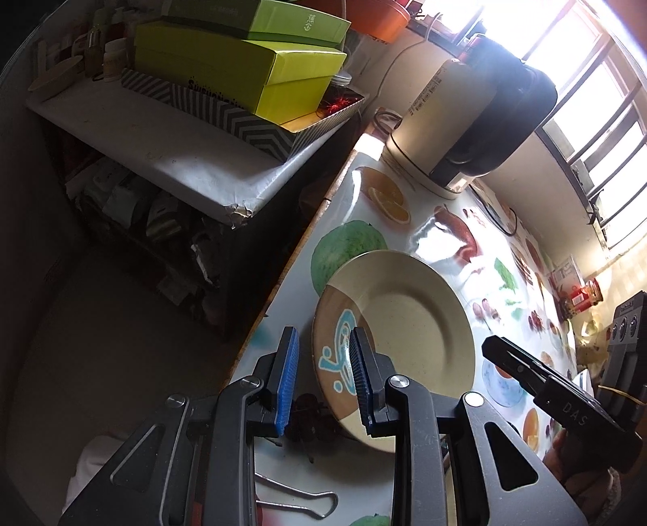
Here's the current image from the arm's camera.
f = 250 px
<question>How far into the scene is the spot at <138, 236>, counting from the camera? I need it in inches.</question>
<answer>14.8</answer>
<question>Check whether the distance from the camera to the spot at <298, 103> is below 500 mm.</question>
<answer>Yes</answer>
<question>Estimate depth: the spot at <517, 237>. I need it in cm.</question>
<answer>41.7</answer>
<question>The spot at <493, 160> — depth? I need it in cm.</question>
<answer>19.0</answer>
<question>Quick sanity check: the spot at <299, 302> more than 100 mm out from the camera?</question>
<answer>Yes</answer>
